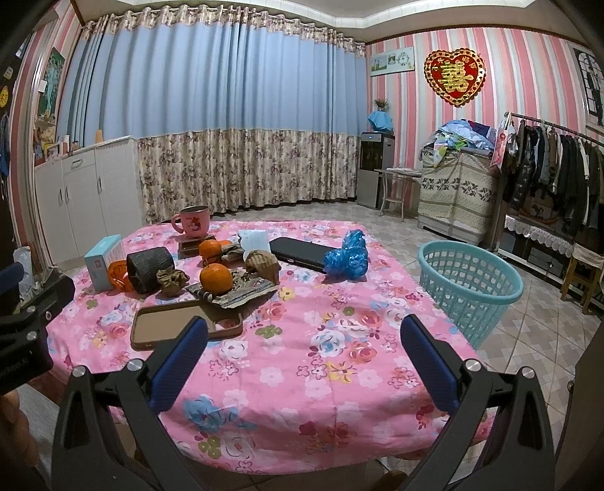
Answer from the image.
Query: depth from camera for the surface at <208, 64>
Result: 5.6 ft.
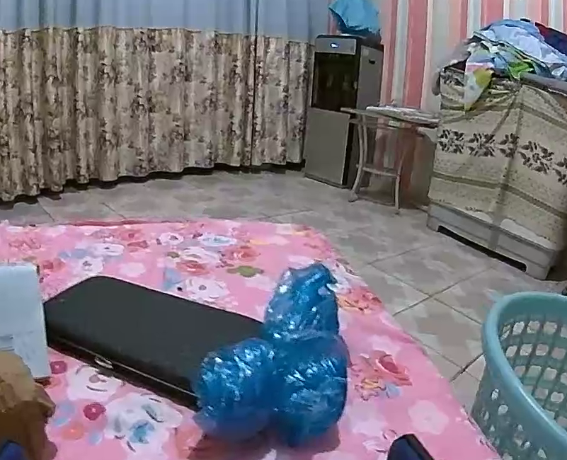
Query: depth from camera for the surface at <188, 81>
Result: 8.4 ft.
